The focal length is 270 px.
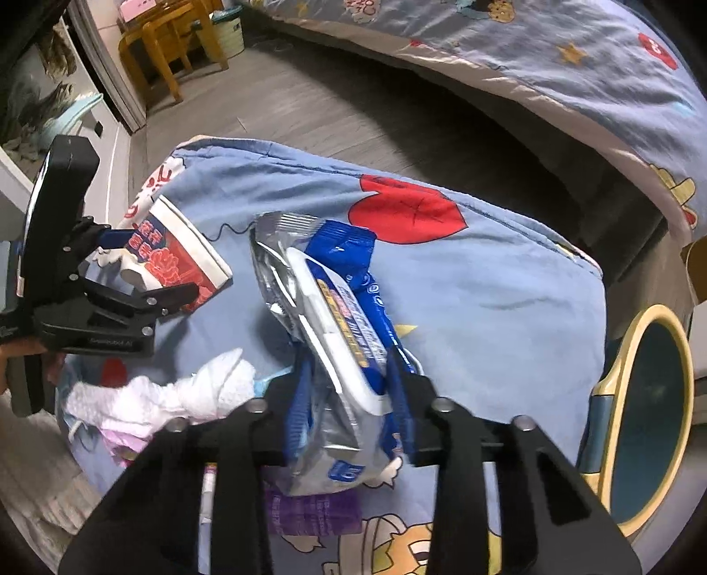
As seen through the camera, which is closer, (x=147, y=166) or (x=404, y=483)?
(x=404, y=483)

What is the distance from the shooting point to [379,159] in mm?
541

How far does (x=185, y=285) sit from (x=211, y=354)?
0.05 m

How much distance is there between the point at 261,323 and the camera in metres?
0.19

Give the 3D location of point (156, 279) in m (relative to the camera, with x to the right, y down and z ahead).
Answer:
(-0.146, -0.008, 0.167)

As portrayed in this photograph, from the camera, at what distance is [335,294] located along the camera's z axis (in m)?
0.14

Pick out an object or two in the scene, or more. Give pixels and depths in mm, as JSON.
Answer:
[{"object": "purple tube", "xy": [309, 509], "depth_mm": 118}, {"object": "wipes pack", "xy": [345, 319], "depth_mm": 125}]

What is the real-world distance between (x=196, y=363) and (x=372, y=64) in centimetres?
101.4

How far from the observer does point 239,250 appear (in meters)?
0.20

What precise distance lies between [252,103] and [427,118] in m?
0.53

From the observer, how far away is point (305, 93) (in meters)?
0.66

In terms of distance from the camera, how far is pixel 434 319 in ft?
0.59

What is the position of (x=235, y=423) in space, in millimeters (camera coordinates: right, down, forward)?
(-33, 39, 67)

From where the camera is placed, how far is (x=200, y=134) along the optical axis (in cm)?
62.4

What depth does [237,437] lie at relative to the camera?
6.2 centimetres

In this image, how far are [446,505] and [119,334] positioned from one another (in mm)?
161

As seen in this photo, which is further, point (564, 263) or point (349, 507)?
point (564, 263)

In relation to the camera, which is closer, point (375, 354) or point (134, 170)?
point (375, 354)
